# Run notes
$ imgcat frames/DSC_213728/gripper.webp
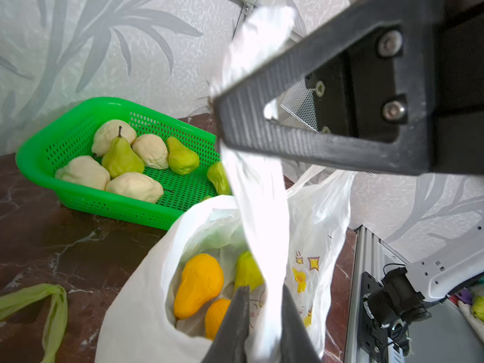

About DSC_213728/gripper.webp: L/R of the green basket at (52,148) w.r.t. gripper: left
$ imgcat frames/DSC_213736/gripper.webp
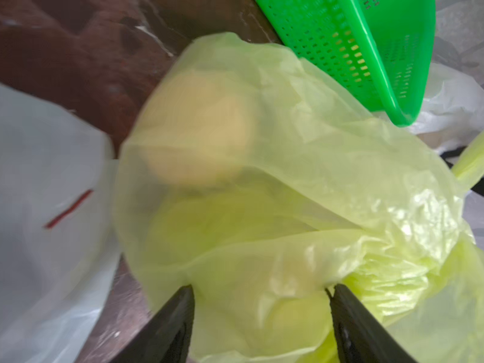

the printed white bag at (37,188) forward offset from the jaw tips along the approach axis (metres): 0.022
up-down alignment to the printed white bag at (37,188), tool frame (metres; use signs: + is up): 0.042
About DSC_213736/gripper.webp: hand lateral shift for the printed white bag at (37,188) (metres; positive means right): -0.106
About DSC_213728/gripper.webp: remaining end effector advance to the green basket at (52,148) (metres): 0.254
